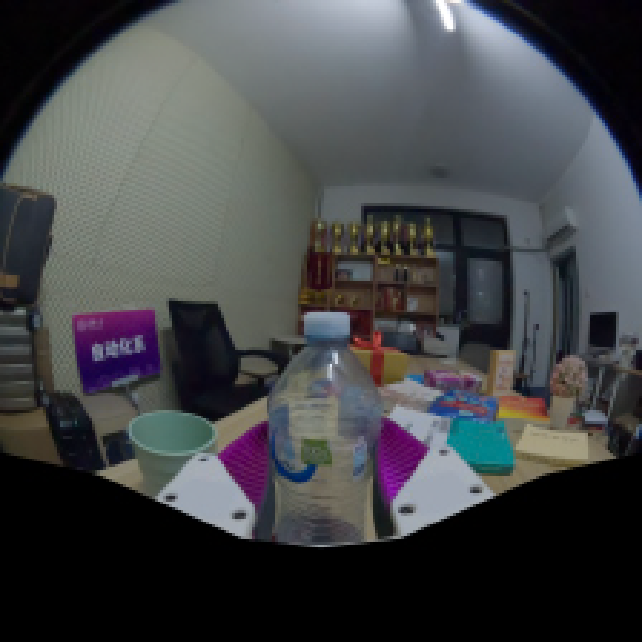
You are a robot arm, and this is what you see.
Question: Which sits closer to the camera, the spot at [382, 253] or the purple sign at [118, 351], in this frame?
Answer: the purple sign at [118, 351]

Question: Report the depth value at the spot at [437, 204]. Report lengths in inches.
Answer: 126.3 in

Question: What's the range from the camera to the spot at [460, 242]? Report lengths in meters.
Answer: 3.172 m

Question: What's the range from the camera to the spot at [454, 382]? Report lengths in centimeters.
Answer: 73.1 cm

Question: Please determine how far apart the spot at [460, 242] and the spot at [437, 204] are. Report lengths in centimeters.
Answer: 66.1 cm

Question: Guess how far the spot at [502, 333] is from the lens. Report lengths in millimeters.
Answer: 2993 mm

